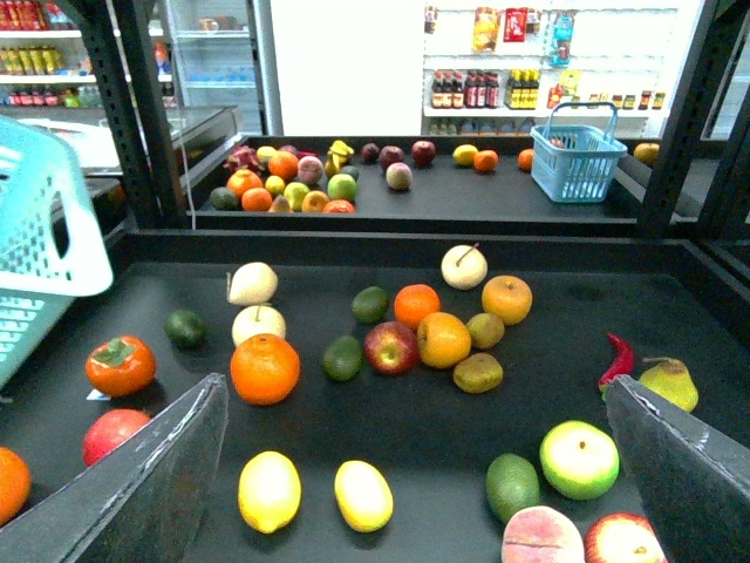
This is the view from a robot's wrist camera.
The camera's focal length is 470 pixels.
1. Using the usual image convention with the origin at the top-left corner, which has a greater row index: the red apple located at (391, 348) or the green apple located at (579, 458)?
the green apple
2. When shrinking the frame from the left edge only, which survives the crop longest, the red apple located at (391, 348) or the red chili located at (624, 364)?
the red chili
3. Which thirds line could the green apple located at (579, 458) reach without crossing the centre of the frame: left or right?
right
